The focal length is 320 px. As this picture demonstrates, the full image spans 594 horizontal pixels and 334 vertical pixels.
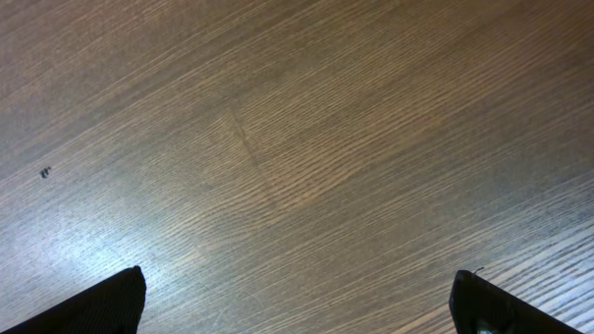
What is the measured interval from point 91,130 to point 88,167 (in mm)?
33

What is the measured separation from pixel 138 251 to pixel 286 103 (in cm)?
17.6

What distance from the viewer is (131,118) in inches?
10.90

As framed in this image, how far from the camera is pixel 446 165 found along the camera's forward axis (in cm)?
24.9

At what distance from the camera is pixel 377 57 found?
0.260 metres

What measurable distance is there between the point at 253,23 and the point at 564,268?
312 millimetres

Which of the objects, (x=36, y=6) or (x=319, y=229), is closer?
(x=319, y=229)

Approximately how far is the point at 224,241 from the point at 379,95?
0.173 m

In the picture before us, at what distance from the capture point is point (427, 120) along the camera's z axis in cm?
25.3

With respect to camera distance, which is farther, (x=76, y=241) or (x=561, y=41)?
(x=76, y=241)

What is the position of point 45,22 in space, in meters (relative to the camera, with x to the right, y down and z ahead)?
(-0.232, -0.134, 0.292)

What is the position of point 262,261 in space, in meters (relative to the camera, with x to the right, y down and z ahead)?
(-0.028, 0.076, 0.257)

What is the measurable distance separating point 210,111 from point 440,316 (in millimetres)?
246

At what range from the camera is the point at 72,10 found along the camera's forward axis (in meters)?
0.290

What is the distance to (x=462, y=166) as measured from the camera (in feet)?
0.813

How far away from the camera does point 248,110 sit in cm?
26.7

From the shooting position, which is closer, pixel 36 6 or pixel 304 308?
pixel 304 308

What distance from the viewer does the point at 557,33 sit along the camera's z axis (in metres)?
0.248

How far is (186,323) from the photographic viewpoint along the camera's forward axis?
26.0 cm

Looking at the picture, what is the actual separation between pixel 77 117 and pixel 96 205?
0.081 m

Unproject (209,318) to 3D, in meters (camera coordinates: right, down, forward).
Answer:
(-0.071, 0.124, 0.258)
